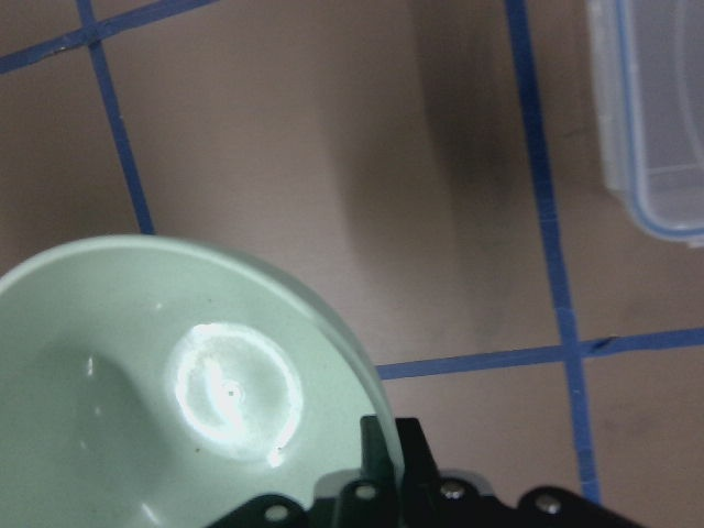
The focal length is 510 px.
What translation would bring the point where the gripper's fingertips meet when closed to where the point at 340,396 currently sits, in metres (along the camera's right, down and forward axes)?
(-0.017, -0.009, 0.029)

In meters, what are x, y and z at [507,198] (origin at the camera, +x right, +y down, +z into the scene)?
(0.084, -0.036, 0.281)

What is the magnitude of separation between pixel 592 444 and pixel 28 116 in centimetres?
41.0

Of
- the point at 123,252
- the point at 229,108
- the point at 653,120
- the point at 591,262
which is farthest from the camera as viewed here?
the point at 229,108

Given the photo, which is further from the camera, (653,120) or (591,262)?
(591,262)

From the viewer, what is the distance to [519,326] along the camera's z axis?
29.5 cm

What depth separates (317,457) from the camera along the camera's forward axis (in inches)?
7.98

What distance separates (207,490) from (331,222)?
159 millimetres

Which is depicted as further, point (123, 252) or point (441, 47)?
point (441, 47)

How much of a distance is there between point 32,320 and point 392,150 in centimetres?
19.4

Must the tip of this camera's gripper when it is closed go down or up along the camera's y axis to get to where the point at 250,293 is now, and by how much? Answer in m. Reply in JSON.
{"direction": "up", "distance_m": 0.047}

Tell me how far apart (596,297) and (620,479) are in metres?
0.113

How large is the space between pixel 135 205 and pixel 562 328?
0.273m

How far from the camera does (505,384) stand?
304 mm

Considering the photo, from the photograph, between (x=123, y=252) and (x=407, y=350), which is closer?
(x=123, y=252)

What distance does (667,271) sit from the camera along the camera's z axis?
0.892ft

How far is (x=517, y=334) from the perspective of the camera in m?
0.296

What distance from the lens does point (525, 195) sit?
27.9 centimetres

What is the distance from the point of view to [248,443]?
212 mm

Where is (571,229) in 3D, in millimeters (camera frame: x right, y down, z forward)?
(118, -19, 277)

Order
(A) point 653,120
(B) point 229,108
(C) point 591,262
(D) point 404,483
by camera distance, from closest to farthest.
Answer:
(D) point 404,483 < (A) point 653,120 < (C) point 591,262 < (B) point 229,108

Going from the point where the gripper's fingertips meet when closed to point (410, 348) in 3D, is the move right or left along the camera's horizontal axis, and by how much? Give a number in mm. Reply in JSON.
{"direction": "right", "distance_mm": 23}

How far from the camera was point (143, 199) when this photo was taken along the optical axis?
329 millimetres

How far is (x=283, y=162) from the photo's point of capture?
303 millimetres

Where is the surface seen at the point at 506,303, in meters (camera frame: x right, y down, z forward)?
(0.087, 0.022, 0.294)

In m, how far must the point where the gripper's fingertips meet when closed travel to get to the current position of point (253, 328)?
0.075

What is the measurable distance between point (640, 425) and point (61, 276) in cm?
30.1
